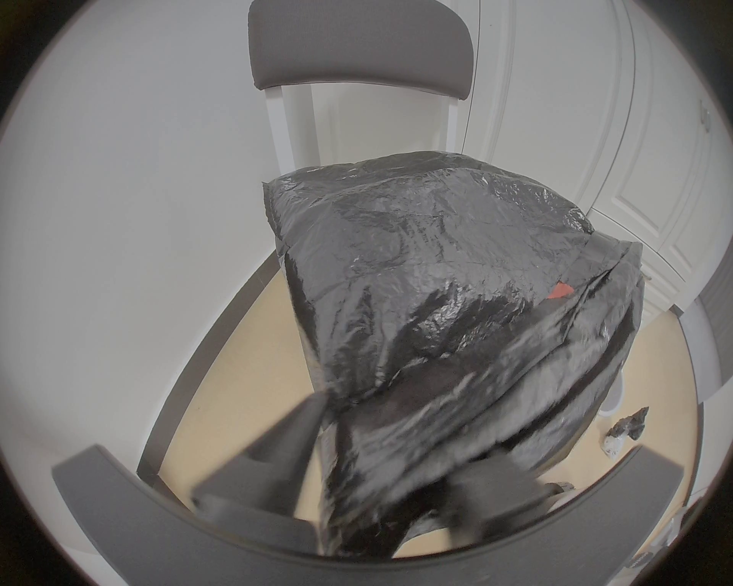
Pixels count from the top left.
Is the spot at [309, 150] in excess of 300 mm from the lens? Yes.
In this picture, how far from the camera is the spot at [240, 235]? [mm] 602 mm.
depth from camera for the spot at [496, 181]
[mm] 170 mm.
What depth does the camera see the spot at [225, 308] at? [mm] 610 mm.
